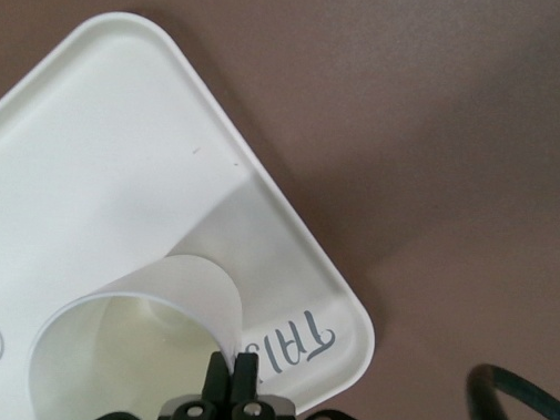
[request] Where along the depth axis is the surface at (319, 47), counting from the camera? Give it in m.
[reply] About 0.201m.
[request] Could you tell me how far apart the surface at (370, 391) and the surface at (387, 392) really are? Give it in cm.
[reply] roughly 0.9cm
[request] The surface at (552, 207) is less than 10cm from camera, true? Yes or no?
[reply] no
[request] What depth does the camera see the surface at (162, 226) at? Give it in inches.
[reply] Maybe 8.8in.
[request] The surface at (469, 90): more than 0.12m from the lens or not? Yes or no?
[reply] yes
